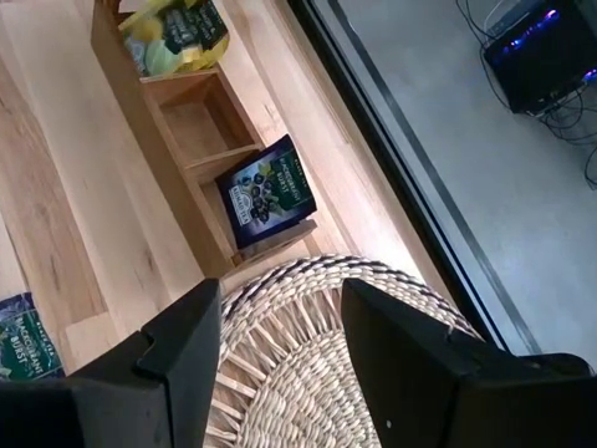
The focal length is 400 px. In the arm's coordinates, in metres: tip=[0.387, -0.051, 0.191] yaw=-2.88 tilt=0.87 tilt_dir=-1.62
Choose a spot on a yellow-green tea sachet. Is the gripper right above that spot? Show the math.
Yellow-green tea sachet: at (171, 31)
Going straight down, the gripper lands at: (166, 369)
Offset right in the image ≈ -0.031 m
Offset up in the image ≈ 0.261 m
Image right, in the arm's axes = (cos(yaw), sin(yaw)) = (cos(-2.88), sin(-2.88)) = (-0.966, -0.259)
Image up, in the arm's axes = (-sin(yaw), cos(yaw)) = (0.259, -0.966)
Move = offset right × image right + offset up × image up = -0.031 × (-0.966, -0.259) + 0.261 × (0.259, -0.966) = (0.098, -0.244) m
Goal = tip + move = (0.387, -0.051) + (0.098, -0.244) = (0.485, -0.295) m
Length of the move = √(0.098² + (-0.244)²) = 0.263 m
Lined up (within 0.02 m)? 0.263 ≥ 0.02, so no
